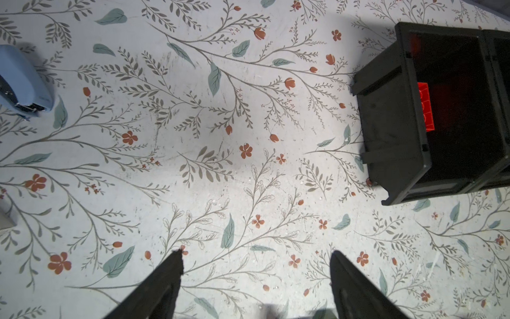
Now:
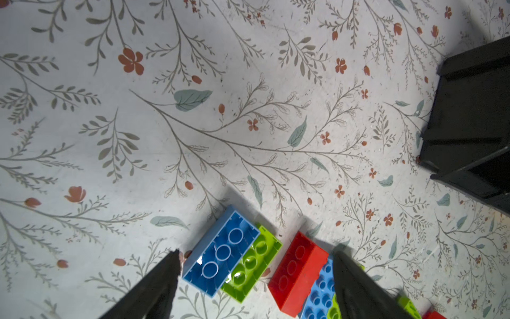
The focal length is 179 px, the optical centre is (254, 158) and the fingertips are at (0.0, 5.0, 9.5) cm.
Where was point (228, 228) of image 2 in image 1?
out of view
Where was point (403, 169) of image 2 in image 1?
[356, 200]
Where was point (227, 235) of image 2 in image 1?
out of view
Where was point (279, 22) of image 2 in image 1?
[172, 153]
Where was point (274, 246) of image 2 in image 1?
out of view
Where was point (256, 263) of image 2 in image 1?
out of view
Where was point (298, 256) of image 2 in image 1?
out of view
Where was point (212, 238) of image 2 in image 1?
out of view
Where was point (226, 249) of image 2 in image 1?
out of view
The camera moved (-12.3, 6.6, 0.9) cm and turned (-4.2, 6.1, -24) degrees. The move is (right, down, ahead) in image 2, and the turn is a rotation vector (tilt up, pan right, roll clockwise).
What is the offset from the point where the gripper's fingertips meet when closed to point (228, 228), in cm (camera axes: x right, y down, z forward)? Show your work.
Match in image 1: out of view, so can't triangulate
Estimated depth ≈ 15.3 cm
Right of the camera ≈ -2.3 cm
Down from the camera ≈ 5.5 cm
From the fingertips = (right, down, depth) - fingertips = (-2.3, 5.5, 15.3) - (0.0, 5.0, 9.5) = (-2.3, 0.5, 5.8) cm
Between the fingers? no
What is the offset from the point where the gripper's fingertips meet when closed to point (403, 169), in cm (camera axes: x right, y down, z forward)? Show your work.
Match in image 1: (356, 200)
Lens distortion: small
With the camera's turn undone = (356, 200) rotated by (4.2, -6.1, 24) degrees = (310, 216)
Parallax in x = 310 - 403 = -93 px
Pixels from centre = 310 - 254 = 56 px
Depth = (focal length * move right - pixels from centre * move ahead) / parallax = (179 * (-12.3) - 56 * 0.9) / (-93) = (-2201.7 - 50.4) / (-93) = -2252.1 / (-93) = 24.2 cm
Right of the camera ≈ 20.2 cm
Down from the camera ≈ 1.3 cm
From the fingertips = (right, down, depth) - fingertips = (20.2, 1.3, 24.2) - (0.0, 5.0, 9.5) = (20.2, -3.7, 14.7) cm
Between the fingers? no
